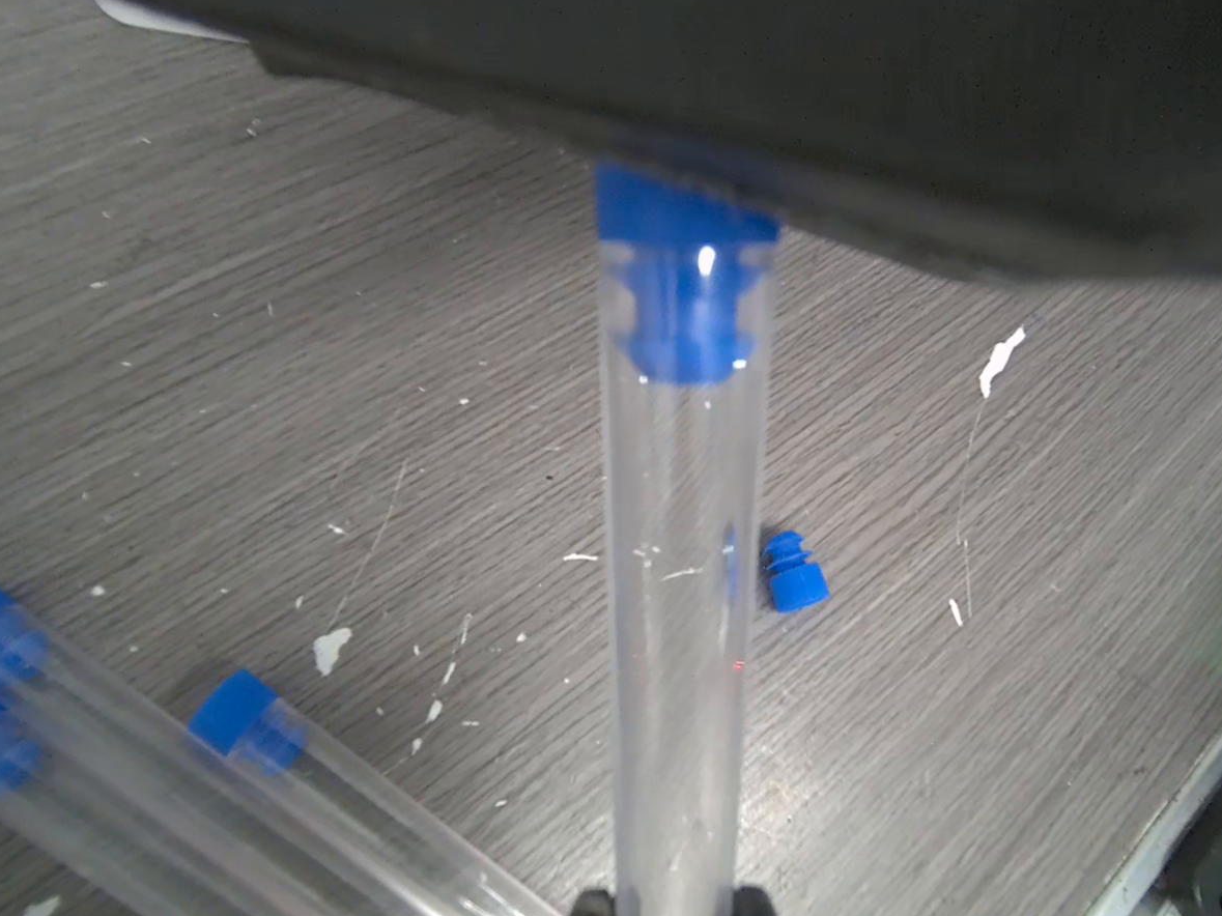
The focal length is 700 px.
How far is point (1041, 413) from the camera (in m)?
0.257
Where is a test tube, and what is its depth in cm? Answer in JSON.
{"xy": [174, 865], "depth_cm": 14.9}
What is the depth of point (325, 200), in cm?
18.5
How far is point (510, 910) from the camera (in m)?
0.169
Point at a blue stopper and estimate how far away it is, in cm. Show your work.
Pixel: (796, 580)
Edges: (780, 534), (804, 607)
Size in pixels = sqrt((804 - 780)**2 + (607 - 534)**2) = 77 px
Actual size ~ 2.1 cm
Depth = focal length * actual size / size in pixels = 700 * 2.1 / 77 = 19.1 cm
